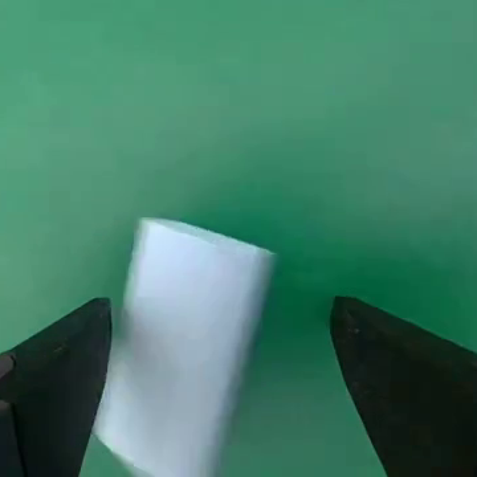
Relative to the jaws, the side-to-side position of the white block at [190, 325] is 0.8 cm left.
